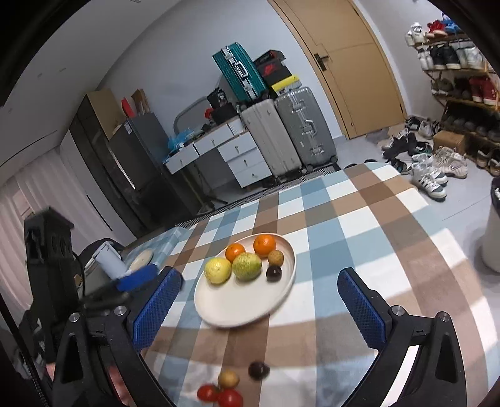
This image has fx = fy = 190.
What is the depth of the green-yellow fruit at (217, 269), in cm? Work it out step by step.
Physical size ≈ 4.9 cm
Edges: (217, 257), (217, 284)
Apparent size = 284 - 257 = 27 px
Depth = focal length · physical size / apparent size = 190 · 4.9 / 27 = 34.5 cm
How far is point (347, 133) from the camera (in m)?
1.910
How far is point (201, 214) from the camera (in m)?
2.160
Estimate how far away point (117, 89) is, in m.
1.728
